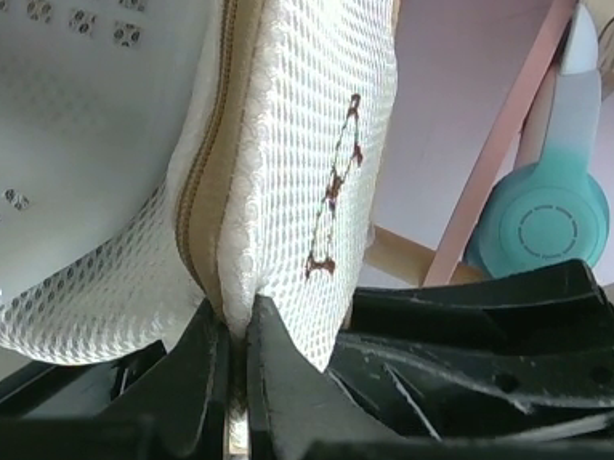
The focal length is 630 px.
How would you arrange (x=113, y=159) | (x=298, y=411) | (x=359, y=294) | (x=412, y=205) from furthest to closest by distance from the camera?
1. (x=412, y=205)
2. (x=359, y=294)
3. (x=113, y=159)
4. (x=298, y=411)

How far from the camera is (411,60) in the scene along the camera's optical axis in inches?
29.01

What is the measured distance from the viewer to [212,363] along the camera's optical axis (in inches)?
3.89

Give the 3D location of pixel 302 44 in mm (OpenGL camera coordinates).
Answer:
(-1, 40, -136)

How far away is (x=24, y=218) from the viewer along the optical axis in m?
0.152

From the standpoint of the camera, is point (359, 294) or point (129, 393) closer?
point (129, 393)

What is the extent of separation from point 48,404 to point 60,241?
0.287 m

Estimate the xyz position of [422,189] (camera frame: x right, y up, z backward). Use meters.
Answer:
(0.137, 0.048, -0.776)

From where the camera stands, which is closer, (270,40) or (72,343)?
(270,40)

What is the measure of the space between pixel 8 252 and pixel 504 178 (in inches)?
14.34

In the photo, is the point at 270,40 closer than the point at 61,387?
Yes

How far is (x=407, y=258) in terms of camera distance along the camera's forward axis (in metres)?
0.477

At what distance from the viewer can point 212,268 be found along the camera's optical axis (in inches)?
4.98

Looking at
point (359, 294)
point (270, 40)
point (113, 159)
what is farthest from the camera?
point (359, 294)

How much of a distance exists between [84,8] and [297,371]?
0.426 feet

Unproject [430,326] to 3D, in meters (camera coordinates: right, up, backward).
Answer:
(0.051, -0.041, -0.272)

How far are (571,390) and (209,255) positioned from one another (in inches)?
6.92

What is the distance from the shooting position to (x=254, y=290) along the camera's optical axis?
13.2 centimetres

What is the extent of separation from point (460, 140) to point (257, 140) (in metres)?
0.650

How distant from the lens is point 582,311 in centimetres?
27.5

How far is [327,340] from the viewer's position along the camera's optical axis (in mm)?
190

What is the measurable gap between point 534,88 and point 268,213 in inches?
14.18

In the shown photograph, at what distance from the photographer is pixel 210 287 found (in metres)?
0.127
